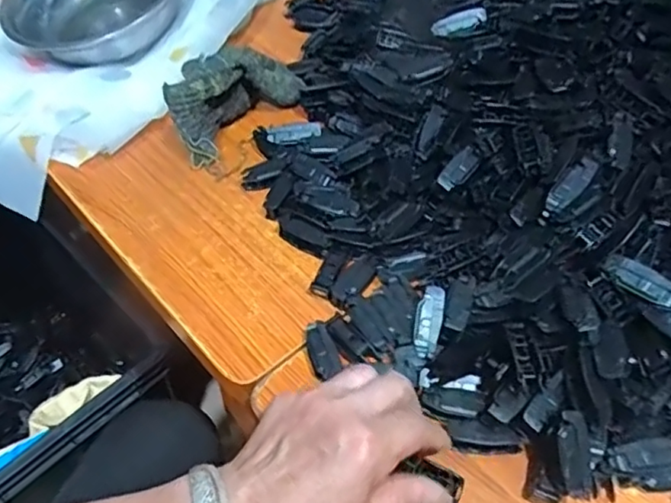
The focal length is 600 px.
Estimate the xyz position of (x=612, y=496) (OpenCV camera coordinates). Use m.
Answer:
(0.166, 0.148, 0.373)

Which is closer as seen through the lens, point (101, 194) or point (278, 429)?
point (278, 429)

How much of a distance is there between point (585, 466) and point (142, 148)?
43.5cm

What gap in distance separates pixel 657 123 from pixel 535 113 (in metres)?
0.090

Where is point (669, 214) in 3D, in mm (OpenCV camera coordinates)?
(233, -26, 439)

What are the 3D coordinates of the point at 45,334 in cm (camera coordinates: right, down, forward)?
(-51.3, 14.8, 102.2)

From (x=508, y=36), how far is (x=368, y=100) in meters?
0.131

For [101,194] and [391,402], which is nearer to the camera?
[391,402]

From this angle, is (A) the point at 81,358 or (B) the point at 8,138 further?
(A) the point at 81,358

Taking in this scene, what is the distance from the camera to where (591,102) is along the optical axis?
0.482 m

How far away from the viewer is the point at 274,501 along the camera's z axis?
11.81 inches

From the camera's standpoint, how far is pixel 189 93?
0.504m

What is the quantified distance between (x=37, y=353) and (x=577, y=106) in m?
0.855

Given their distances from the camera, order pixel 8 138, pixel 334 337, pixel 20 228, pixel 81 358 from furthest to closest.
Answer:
1. pixel 81 358
2. pixel 20 228
3. pixel 8 138
4. pixel 334 337

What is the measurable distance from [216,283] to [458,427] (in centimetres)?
20.5

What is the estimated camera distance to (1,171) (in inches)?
21.48

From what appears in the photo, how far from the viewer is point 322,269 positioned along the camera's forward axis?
458mm

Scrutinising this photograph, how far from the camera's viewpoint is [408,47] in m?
0.590

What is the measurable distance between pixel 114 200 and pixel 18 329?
595 mm

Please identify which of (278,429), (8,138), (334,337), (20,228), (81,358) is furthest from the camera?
(81,358)

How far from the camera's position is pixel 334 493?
302 millimetres

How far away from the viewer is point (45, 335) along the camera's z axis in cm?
102.2

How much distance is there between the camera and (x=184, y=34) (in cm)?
61.3
